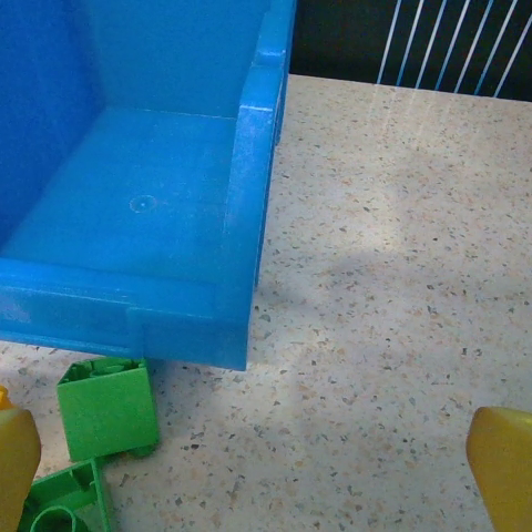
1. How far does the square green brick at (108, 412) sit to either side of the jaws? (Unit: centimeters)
left by 5.0 centimeters
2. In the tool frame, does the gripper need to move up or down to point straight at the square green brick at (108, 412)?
down
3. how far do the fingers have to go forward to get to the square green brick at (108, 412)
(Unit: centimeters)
~4.6 centimeters
